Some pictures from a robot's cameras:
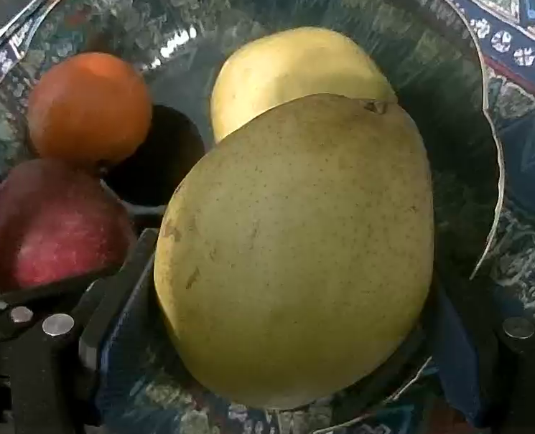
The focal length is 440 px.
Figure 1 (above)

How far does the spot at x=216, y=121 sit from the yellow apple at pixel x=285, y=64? 0.036 metres
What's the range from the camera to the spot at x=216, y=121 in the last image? 0.164 metres
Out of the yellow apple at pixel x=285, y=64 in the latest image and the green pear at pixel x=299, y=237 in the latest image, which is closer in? the green pear
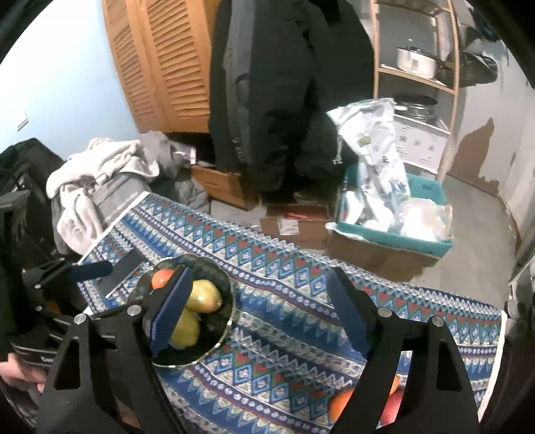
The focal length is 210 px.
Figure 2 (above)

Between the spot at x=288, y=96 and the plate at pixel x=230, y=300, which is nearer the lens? the plate at pixel x=230, y=300
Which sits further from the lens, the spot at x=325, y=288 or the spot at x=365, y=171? the spot at x=365, y=171
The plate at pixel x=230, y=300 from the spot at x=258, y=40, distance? 0.598 metres
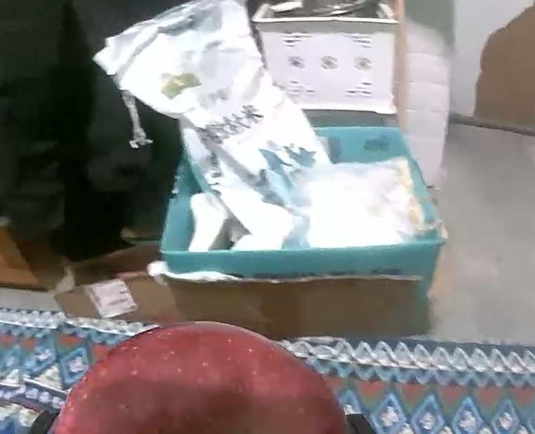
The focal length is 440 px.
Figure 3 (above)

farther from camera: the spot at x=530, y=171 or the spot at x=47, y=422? the spot at x=530, y=171
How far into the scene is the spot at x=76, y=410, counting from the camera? 0.078 metres
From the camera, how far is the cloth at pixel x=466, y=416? 0.311 metres
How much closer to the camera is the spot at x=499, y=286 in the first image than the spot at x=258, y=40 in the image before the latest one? 0.240 metres
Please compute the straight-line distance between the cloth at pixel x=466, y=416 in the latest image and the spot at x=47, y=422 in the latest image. 0.335 metres
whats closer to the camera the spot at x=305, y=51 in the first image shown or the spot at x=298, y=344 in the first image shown the spot at x=298, y=344 in the first image shown
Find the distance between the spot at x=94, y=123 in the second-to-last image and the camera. 0.809 metres
